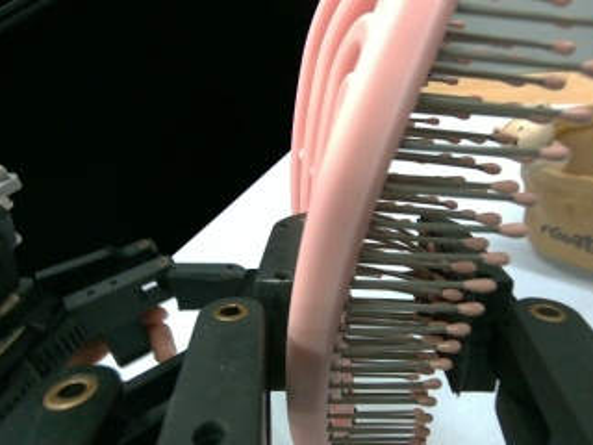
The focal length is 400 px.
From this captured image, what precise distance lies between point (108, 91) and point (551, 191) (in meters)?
1.044

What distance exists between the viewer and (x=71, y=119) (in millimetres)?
983

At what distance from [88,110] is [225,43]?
418 millimetres

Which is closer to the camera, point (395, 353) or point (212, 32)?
point (395, 353)

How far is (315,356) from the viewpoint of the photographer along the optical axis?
0.212 feet

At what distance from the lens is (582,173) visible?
24.2 cm

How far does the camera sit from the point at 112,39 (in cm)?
98.9

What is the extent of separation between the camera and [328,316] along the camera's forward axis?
61 millimetres

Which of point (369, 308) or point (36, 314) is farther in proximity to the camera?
point (36, 314)

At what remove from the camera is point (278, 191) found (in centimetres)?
51.9

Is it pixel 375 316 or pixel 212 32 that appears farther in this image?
pixel 212 32

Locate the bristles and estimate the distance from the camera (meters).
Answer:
[421,269], 0.077 meters

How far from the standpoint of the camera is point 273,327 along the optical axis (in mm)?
77

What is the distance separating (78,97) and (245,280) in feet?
3.206

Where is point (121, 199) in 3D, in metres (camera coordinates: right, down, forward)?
(-0.457, -0.061, 1.098)

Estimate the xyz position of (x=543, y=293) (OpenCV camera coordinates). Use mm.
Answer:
(153, 44, 235)

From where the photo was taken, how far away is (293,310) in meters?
0.063

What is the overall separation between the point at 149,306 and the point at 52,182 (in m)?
0.963
